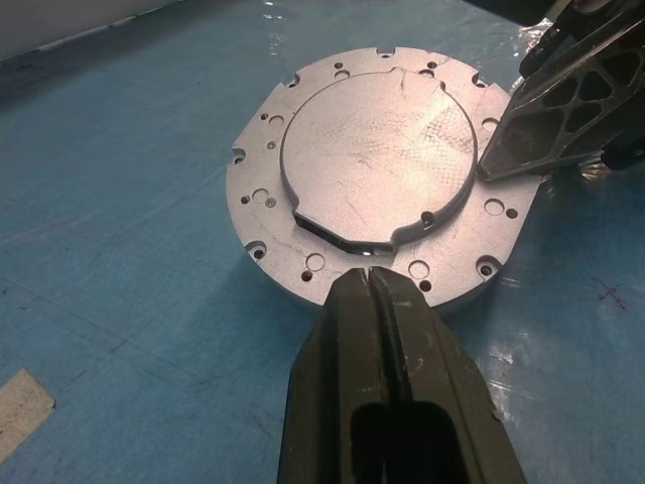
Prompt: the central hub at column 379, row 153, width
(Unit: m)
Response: Somewhere near 0.058 meters.

